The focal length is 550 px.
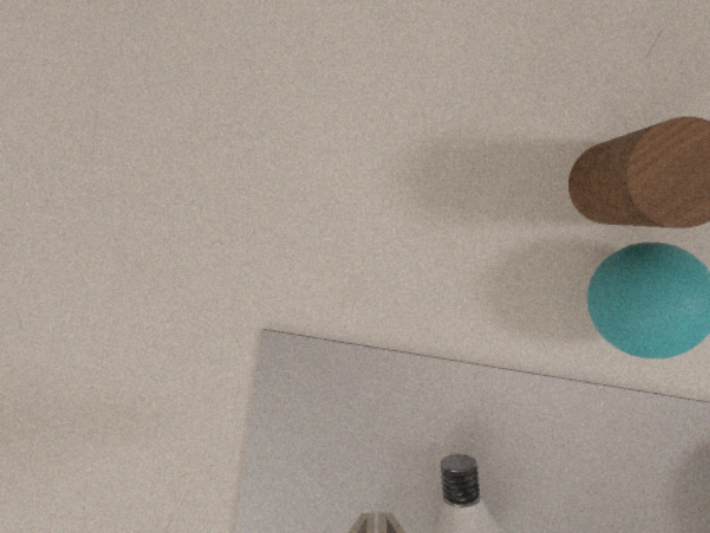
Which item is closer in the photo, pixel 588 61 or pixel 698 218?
pixel 698 218

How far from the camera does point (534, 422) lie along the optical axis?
214 mm

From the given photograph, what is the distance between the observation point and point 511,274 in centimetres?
21.1

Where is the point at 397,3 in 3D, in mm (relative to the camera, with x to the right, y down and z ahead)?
(16, -98, 205)

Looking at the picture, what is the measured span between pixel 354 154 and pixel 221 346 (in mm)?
93

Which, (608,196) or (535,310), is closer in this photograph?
(608,196)

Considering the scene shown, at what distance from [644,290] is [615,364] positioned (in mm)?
50

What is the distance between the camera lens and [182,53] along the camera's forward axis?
212mm

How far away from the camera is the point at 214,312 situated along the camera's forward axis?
0.221 m

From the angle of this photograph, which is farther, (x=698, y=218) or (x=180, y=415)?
(x=180, y=415)

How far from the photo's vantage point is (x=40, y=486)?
0.234 metres

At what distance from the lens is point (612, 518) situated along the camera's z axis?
21.5cm

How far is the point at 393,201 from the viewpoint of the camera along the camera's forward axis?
21.2 centimetres

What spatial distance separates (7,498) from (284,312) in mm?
147

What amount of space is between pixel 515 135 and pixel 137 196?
148 millimetres

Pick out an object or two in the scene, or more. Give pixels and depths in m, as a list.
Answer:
- cylinder [646, 176]: 0.153 m
- bulb [462, 498]: 0.200 m
- ball [651, 300]: 0.171 m

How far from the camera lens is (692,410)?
0.684ft

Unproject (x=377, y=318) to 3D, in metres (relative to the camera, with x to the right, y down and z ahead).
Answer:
(0.009, 0.020, 0.216)
